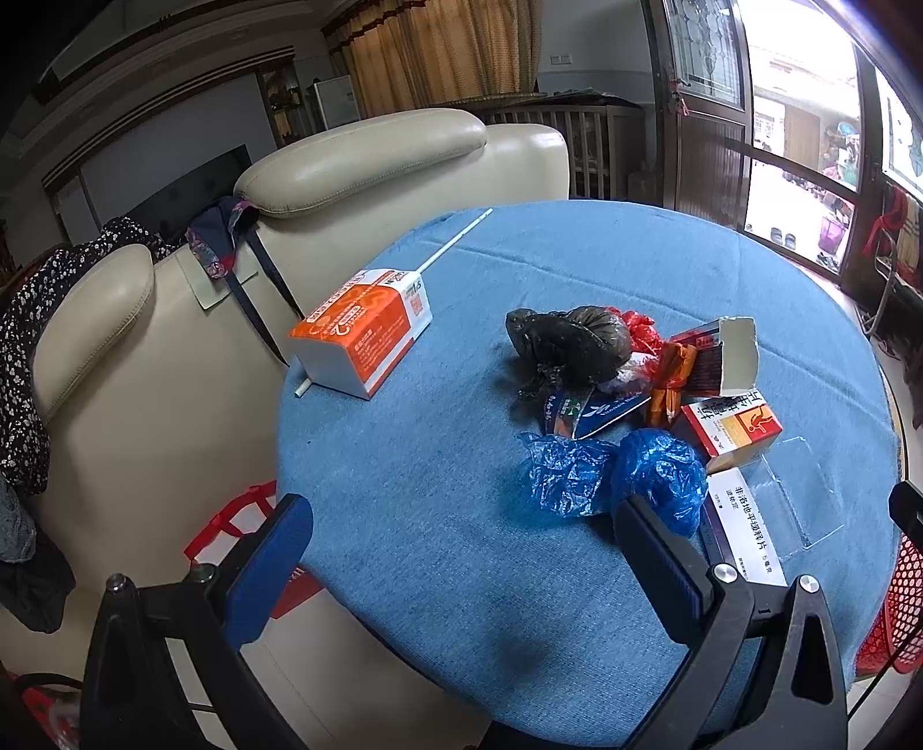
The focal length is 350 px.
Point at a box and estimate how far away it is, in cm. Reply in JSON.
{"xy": [357, 337], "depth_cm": 29.6}
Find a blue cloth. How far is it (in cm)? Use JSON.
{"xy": [520, 607], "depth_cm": 18.6}
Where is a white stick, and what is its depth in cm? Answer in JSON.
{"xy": [488, 212], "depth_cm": 66.5}
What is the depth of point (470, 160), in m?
0.641
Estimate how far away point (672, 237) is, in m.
0.498
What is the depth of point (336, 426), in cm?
31.9
